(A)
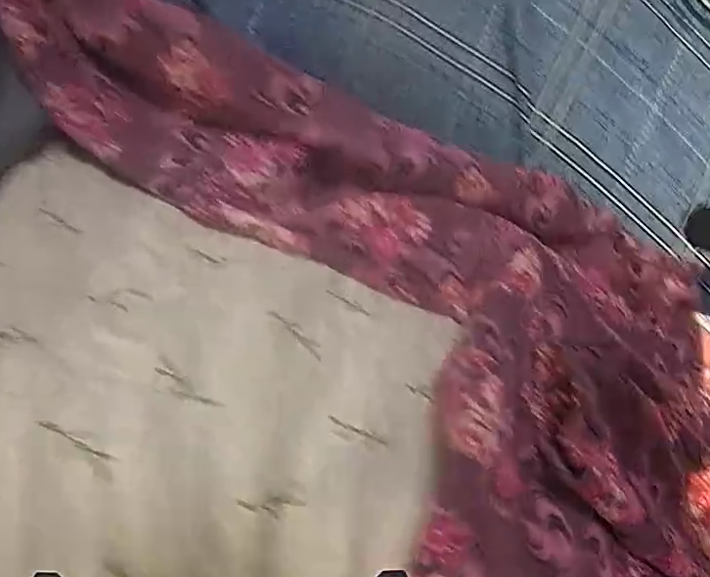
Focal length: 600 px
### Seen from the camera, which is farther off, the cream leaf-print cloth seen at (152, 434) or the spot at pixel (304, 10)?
That's the spot at pixel (304, 10).

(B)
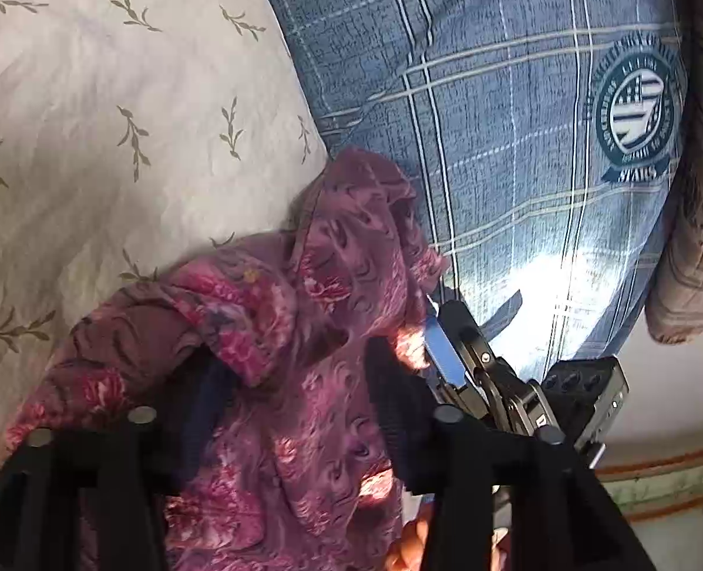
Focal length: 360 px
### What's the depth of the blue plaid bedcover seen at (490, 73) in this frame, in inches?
About 7.9 in from the camera.

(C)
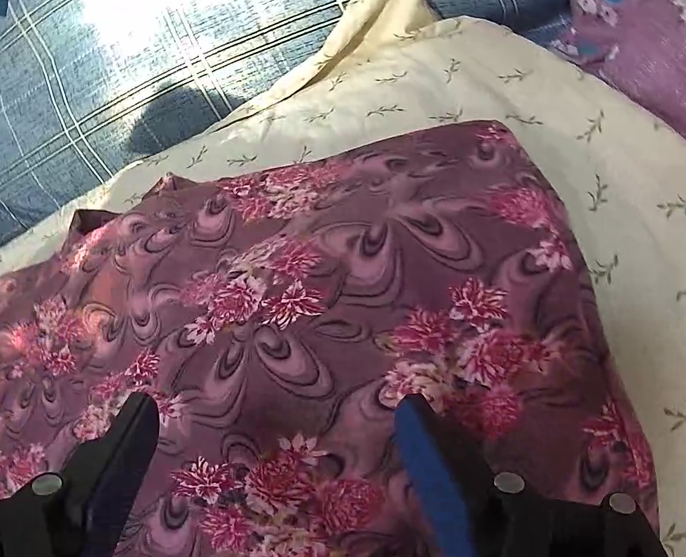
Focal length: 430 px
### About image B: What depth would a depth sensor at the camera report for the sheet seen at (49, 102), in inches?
The depth is 2.7 in.

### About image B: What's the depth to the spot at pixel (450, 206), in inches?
10.5 in.

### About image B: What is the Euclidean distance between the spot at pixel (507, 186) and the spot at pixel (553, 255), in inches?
Close to 4.4 in.

